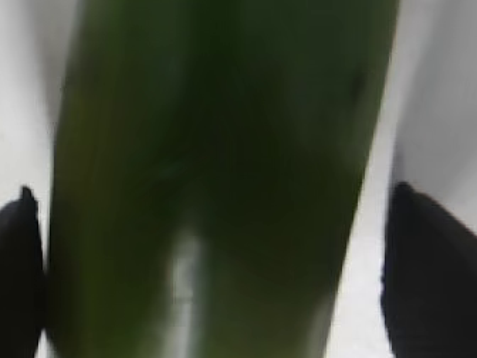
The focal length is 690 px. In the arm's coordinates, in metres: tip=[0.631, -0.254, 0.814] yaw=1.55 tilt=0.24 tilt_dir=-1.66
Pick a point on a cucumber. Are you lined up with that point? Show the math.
Cucumber: at (233, 43)
Spot straight below the gripper: (212, 242)
Gap right in the image: about 0.008 m
Gap up in the image: about 0.044 m
Image right, in the arm's axes = (cos(yaw), sin(yaw)) = (cos(1.55), sin(1.55)) = (0.021, 1.000)
Image up, in the arm's axes = (-sin(yaw), cos(yaw)) = (-1.000, 0.021)
Move = gap right * image right + gap up * image up = 0.008 * (0.021, 1.000) + 0.044 * (-1.000, 0.021) = (-0.044, 0.009) m
New position = tip + move = (0.631, -0.254) + (-0.044, 0.009) = (0.587, -0.245) m
Distance to move = sqrt((-0.044)^2 + 0.009^2) = 0.045 m
Lined up (within 0.02 m)? 0.045 >= 0.02, so no
